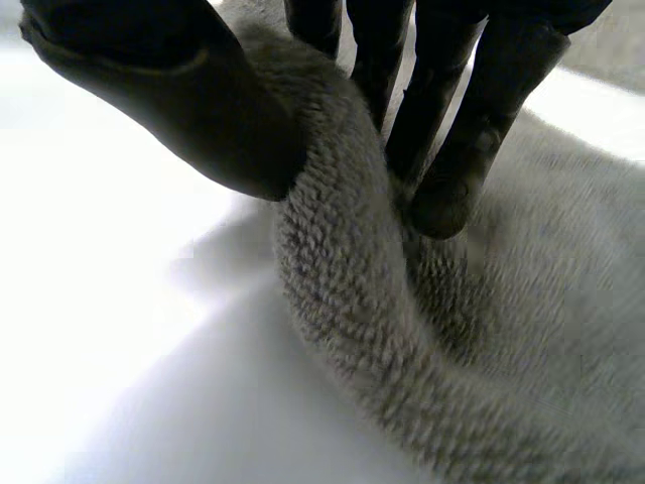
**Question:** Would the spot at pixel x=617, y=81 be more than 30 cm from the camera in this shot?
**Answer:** Yes

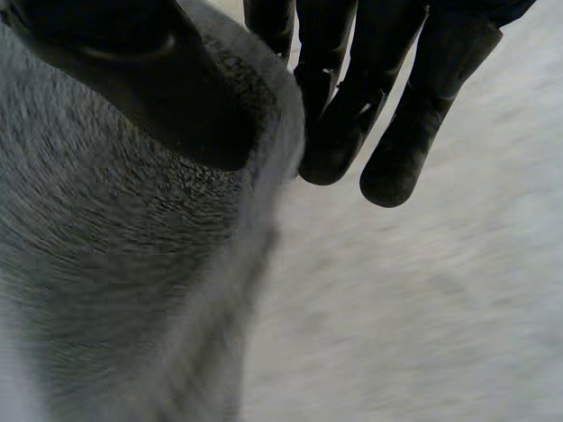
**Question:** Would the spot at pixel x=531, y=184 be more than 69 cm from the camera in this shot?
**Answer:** No

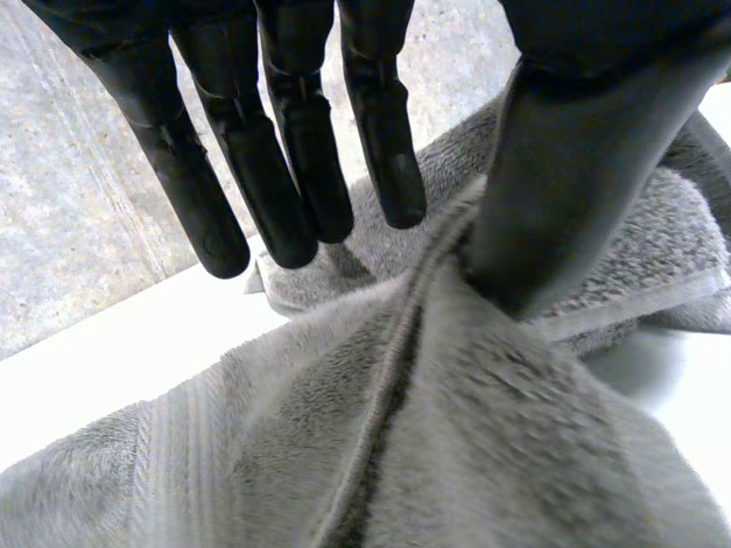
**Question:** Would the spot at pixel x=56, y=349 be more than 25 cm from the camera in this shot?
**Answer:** Yes

